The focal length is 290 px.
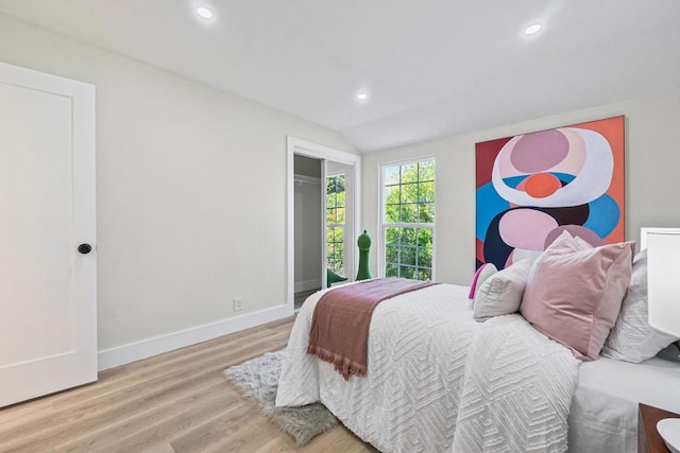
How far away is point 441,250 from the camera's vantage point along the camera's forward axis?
3684 millimetres

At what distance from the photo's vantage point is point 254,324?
10.4 ft

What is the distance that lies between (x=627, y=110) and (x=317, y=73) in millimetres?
2707

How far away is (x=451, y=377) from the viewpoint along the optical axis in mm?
1194

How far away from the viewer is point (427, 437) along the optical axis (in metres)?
1.25

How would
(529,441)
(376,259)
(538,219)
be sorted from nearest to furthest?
(529,441)
(538,219)
(376,259)

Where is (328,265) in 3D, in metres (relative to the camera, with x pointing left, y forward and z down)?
(0.17, 4.49, 0.61)

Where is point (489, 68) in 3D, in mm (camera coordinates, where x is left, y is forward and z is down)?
(-1267, 2455, -1344)

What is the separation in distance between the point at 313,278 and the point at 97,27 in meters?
4.20

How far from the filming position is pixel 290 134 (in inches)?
139

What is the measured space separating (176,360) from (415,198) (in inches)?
128

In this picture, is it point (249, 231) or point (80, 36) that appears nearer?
point (80, 36)

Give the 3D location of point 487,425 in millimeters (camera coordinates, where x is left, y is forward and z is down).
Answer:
(-531, 1043, 720)

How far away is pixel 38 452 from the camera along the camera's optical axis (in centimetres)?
142

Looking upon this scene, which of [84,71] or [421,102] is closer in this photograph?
[84,71]

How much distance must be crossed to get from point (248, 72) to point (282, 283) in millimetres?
2242

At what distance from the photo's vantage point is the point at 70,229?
1.99 metres

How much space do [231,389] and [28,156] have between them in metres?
2.00

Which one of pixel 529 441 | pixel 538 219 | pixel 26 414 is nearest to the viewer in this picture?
pixel 529 441

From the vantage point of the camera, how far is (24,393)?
1.81m

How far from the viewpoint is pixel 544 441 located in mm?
929

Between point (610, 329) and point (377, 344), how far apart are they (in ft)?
3.12
